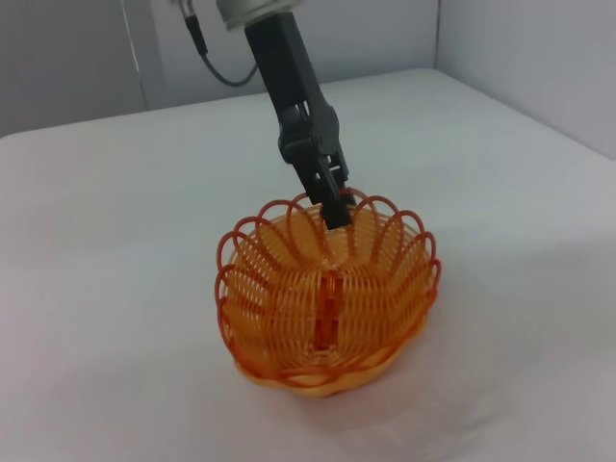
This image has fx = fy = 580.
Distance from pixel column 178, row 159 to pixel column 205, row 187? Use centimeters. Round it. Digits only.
8
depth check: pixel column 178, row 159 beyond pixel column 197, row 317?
yes
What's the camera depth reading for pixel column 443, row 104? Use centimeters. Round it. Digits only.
71
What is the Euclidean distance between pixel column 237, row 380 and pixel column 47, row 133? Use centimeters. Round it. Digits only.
51
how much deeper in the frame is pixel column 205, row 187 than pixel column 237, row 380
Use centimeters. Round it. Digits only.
22
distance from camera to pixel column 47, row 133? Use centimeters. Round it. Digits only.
72
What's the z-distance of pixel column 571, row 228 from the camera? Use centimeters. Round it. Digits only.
45
